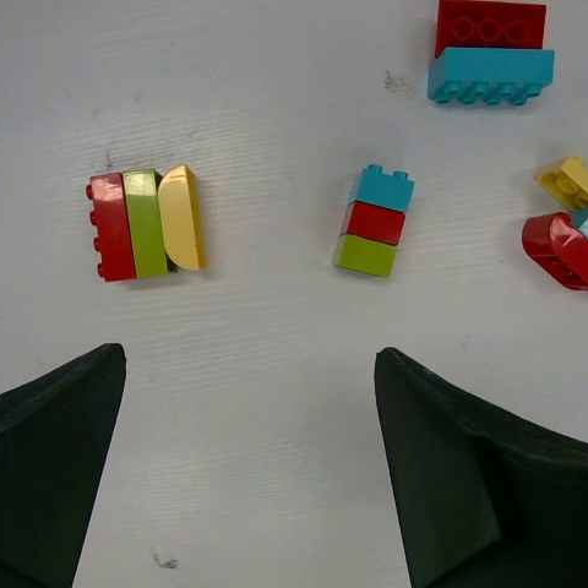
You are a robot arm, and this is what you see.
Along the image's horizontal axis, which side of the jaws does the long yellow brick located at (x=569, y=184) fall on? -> Right.
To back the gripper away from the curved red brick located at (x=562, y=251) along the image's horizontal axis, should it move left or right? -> Left.
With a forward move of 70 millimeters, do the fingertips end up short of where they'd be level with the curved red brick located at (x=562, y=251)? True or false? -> True.
